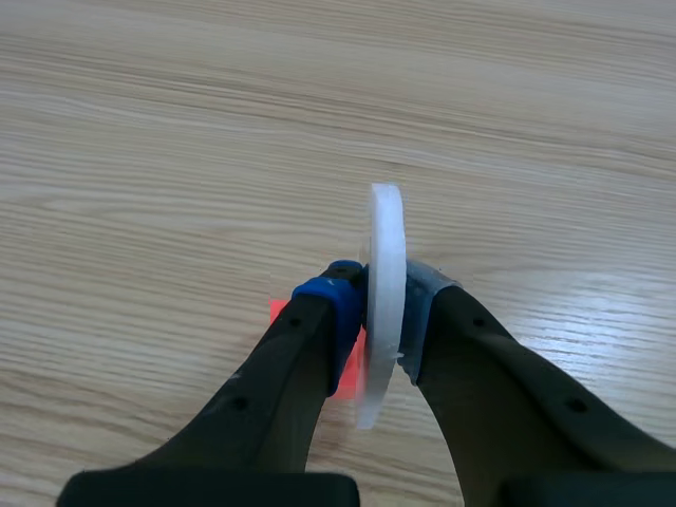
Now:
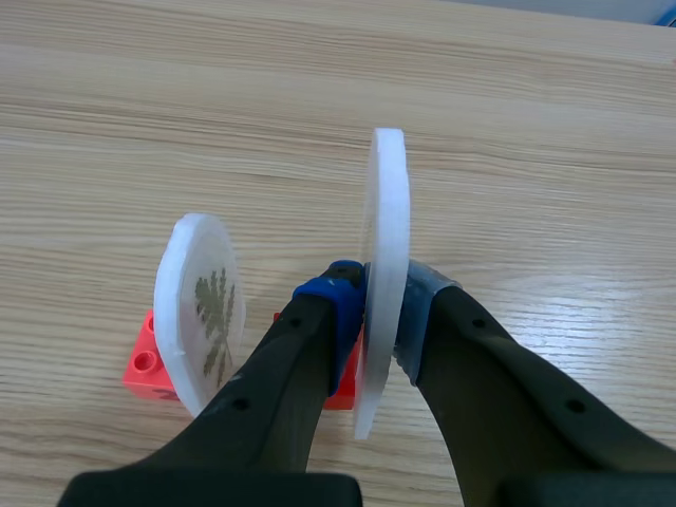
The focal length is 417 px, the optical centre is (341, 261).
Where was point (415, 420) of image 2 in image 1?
hidden
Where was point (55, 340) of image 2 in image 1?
[193, 337]
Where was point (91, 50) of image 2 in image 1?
[196, 21]
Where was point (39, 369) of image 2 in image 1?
[180, 367]
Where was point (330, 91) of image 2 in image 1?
[450, 76]
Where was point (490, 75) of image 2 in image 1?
[620, 64]
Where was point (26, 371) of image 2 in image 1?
[168, 368]
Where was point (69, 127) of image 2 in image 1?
[183, 104]
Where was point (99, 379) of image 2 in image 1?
hidden
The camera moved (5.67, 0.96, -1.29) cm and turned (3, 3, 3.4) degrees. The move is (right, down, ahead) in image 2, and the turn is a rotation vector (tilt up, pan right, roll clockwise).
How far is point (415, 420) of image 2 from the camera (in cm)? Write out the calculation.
Match in image 1: hidden, so can't triangulate
Depth by eye ≈ 17.3 cm
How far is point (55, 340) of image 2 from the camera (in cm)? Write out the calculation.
Match in image 1: (193, 337)
Lens distortion: small
Without the rotation = (193, 337) rotated by (-3, -3, -3.4) degrees = (172, 371)
Parallax in x = 172 - 55 = 117 px
Pixels from centre = 172 - 341 = -169 px
Depth = (focal length · move right - pixels from centre · move ahead) / parallax = (417 · 5.67 - (-169) · (-1.29)) / 117 = (2364.39 - 218.01) / 117 = 2146.38 / 117 = 18.3 cm
